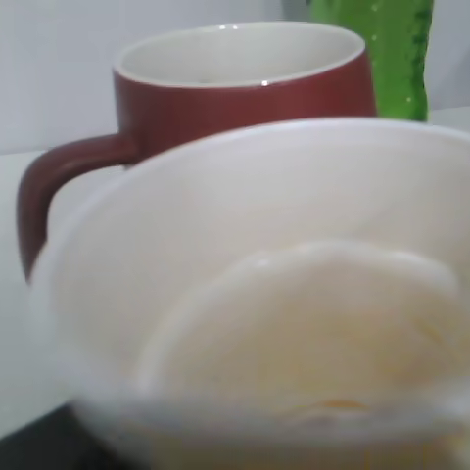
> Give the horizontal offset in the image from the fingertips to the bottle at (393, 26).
About 1.3 in right.
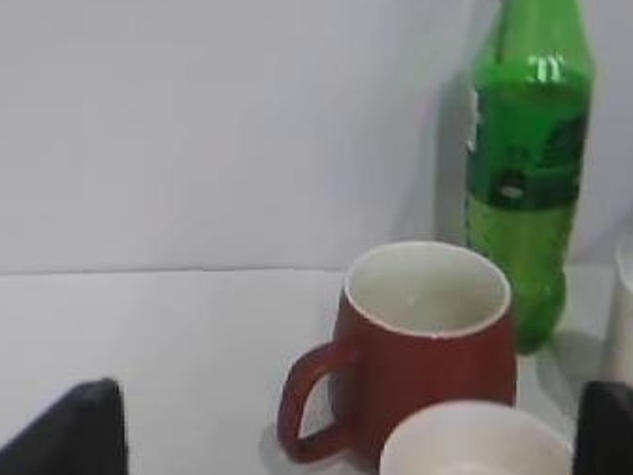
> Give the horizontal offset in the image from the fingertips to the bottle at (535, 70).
About 3.9 in right.
